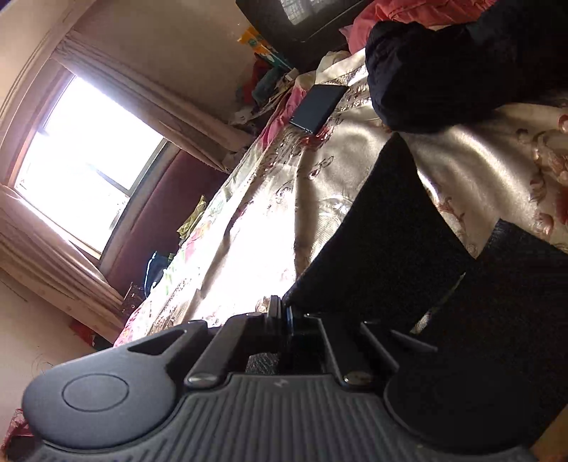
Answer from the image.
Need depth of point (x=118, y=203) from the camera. 216.5 centimeters.
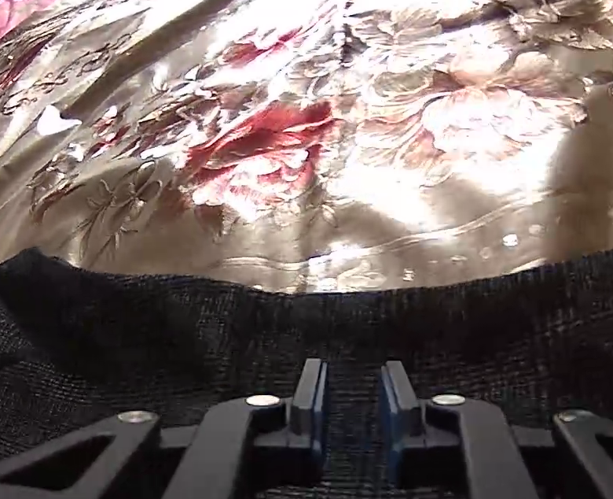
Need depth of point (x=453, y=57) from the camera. 32.6 centimeters.
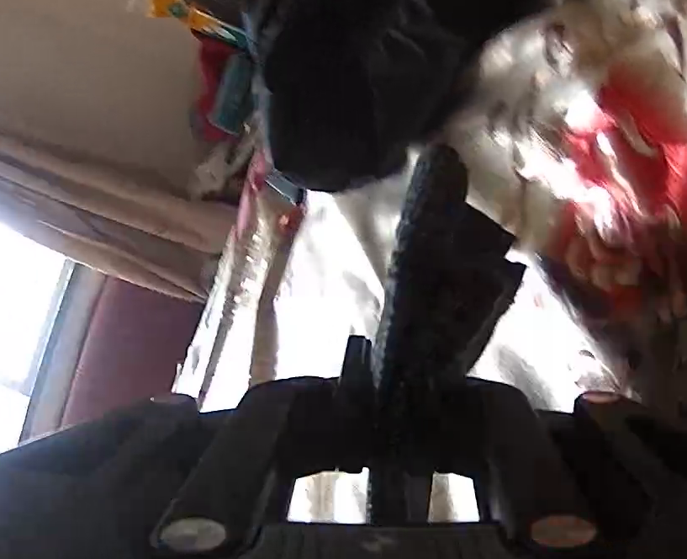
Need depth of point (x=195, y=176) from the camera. 218.1 centimeters.
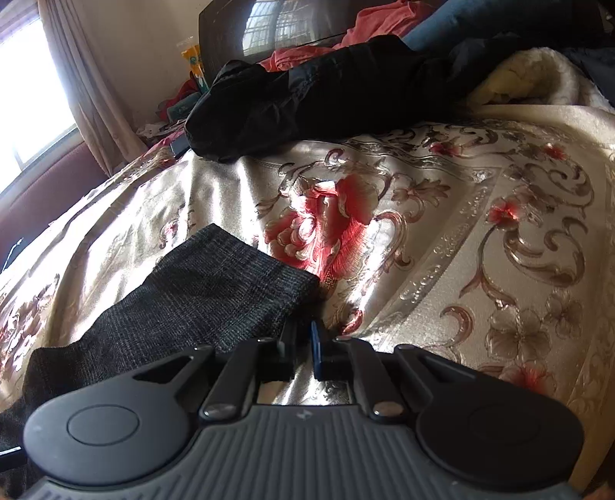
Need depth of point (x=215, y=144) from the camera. 35.5 centimeters.
